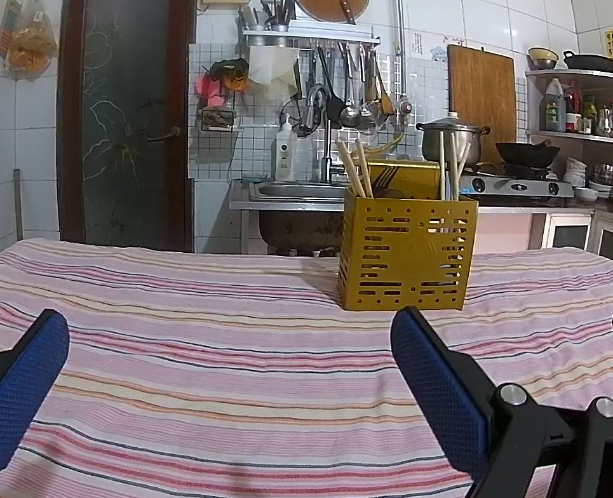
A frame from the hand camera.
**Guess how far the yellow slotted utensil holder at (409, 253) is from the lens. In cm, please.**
43.5 centimeters, roughly.

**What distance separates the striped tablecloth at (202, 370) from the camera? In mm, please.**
It's 301 millimeters away.

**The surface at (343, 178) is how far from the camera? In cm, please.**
Its depth is about 165.3 centimeters.

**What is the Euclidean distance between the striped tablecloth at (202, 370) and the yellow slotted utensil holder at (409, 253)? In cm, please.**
It comes to 25.6 centimeters.

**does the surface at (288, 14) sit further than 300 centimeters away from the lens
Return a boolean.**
false

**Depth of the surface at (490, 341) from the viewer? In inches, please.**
Its depth is about 14.4 inches.

